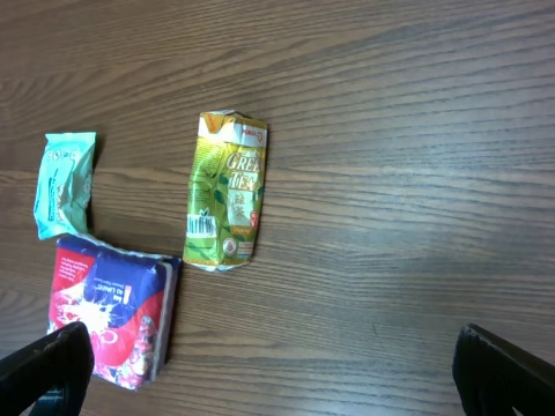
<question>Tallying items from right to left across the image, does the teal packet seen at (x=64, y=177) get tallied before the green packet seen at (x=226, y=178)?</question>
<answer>no</answer>
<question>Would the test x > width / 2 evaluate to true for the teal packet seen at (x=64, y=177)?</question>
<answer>no</answer>
